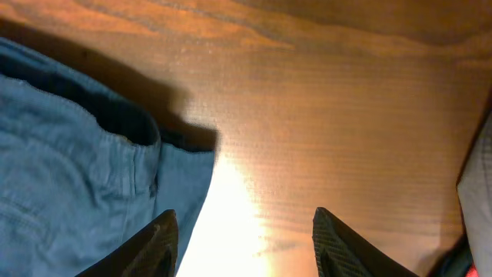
> Is the cloth at pixel [94, 176] right of the gripper or left of it? Use a full sentence.
The side of the gripper that the cloth at pixel [94, 176] is on is the left.
> If the hand keeps moving straight where it points, how far until the fingertips are level with the cloth at pixel [94, 176]? Use a full sentence.
Only counting the approach direction, the cloth at pixel [94, 176] is forward of the fingertip plane by 10.3cm.
